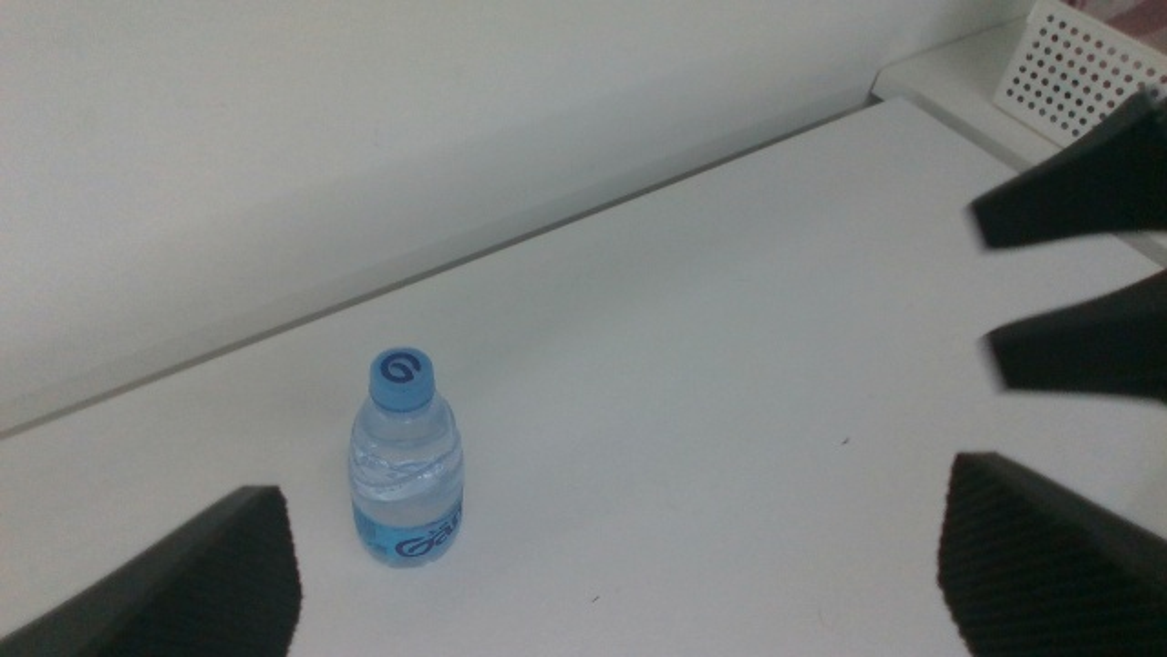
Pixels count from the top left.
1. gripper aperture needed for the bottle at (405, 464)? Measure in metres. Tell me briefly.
I'd say 0.061 meters.
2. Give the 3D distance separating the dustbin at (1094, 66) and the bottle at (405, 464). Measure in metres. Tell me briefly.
~0.859 meters
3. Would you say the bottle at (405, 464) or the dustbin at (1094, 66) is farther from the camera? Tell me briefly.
I'd go with the dustbin.
